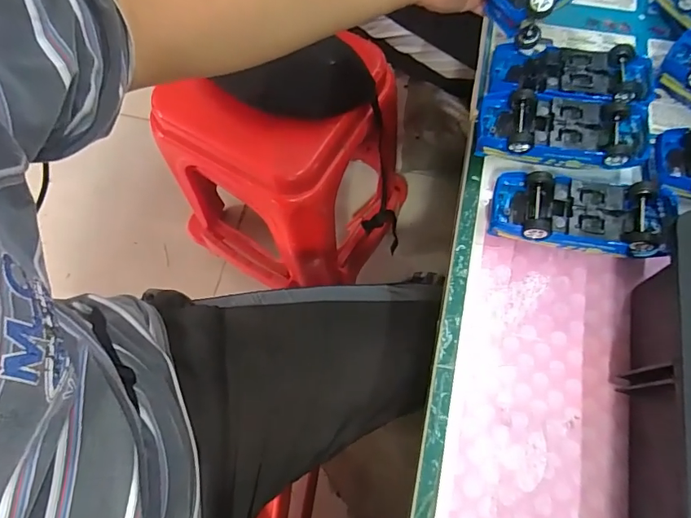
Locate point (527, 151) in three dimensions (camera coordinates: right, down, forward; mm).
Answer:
(149, -88, 375)

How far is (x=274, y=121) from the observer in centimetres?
65.6

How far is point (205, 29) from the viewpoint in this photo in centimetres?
34.9

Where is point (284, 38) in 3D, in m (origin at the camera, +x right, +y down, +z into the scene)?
(-0.048, -0.176, 0.365)

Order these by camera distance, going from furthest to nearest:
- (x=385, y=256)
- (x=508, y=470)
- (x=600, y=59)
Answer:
(x=385, y=256) → (x=600, y=59) → (x=508, y=470)

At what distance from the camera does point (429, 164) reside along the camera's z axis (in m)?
1.229

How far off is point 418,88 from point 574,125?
0.887 m

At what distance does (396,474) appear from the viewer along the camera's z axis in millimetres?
938

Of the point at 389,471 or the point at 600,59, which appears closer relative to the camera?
the point at 600,59

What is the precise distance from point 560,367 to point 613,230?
0.110m

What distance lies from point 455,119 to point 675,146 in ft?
2.723

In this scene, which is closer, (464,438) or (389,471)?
(464,438)

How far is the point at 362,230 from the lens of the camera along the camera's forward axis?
0.993 metres

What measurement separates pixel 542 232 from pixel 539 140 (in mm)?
84

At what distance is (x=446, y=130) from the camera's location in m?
1.199

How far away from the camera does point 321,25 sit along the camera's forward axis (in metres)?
0.361

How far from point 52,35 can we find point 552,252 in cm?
37.7

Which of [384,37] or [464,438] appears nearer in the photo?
[464,438]

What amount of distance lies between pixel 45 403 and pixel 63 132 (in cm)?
17.3

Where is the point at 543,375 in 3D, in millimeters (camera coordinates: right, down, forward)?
(148, 88, 343)

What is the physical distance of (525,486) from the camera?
0.315m

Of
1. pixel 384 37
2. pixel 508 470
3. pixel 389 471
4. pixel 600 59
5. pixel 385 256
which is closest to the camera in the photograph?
pixel 508 470

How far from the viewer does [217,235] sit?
0.978 metres
